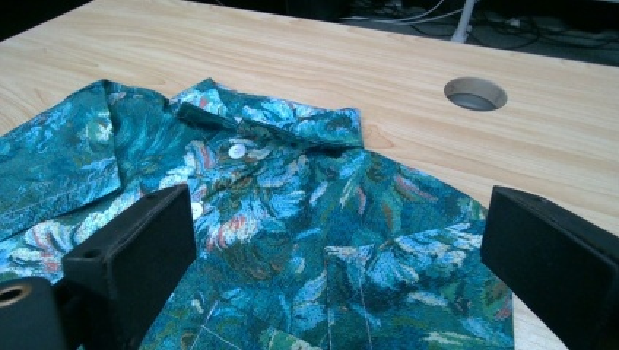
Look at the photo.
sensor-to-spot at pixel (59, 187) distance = 0.217 meters
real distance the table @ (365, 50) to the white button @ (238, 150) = 0.187 meters
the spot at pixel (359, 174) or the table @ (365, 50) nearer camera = the spot at pixel (359, 174)
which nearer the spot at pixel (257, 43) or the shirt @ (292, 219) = the shirt @ (292, 219)
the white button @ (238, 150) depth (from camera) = 0.226 meters
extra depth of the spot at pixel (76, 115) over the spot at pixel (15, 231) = 0.056 meters
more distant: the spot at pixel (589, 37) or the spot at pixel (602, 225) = the spot at pixel (589, 37)
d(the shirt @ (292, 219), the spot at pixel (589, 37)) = 1.980 meters
